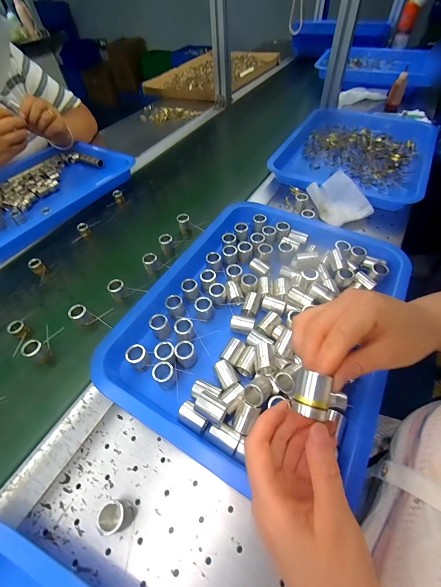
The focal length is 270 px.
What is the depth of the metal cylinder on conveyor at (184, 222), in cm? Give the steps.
Endpoints: (180, 213), (186, 234)
True size ≈ 4.0 cm
Apparent size = √((186 - 180)² + (234 - 213)²) = 22 px
Depth = focal length × true size / apparent size = 270 × 4.0 / 22 = 49.1 cm
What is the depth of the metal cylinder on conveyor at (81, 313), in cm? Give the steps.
Endpoints: (72, 306), (89, 324)
True size ≈ 3.6 cm
Apparent size = √((89 - 72)² + (324 - 306)²) = 25 px
Depth = focal length × true size / apparent size = 270 × 3.6 / 25 = 38.9 cm
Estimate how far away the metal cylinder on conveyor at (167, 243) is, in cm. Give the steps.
Endpoints: (163, 233), (170, 255)
True size ≈ 3.9 cm
Apparent size = √((170 - 163)² + (255 - 233)²) = 23 px
Depth = focal length × true size / apparent size = 270 × 3.9 / 23 = 45.8 cm
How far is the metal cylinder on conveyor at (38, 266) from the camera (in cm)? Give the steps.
Endpoints: (30, 259), (44, 275)
True size ≈ 3.5 cm
Apparent size = √((44 - 30)² + (275 - 259)²) = 21 px
Depth = focal length × true size / apparent size = 270 × 3.5 / 21 = 45.0 cm
